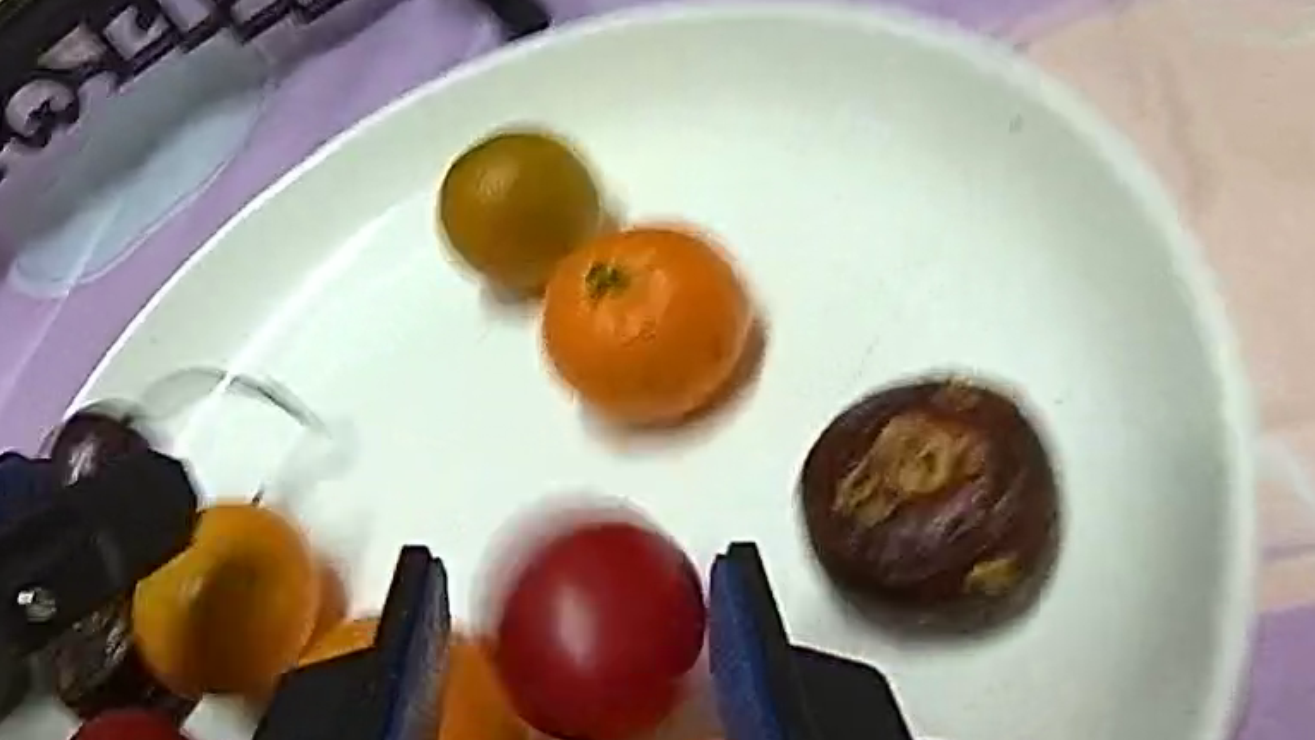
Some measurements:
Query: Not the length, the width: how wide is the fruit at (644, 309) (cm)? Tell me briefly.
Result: The estimated width of the fruit at (644, 309) is 3.7 cm.
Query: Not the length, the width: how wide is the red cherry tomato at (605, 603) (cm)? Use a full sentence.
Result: The estimated width of the red cherry tomato at (605, 603) is 2.5 cm.
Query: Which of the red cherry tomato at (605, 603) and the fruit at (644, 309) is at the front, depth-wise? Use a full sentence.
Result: In the comparison between the red cherry tomato at (605, 603) and the fruit at (644, 309), the closer to the camera is the red cherry tomato.
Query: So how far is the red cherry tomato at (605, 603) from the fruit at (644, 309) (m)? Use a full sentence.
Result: The direct distance between the red cherry tomato at (605, 603) and the fruit at (644, 309) works out to 0.067 m.
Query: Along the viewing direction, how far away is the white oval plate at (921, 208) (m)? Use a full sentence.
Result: The white oval plate at (921, 208) sits 0.194 m from the camera.
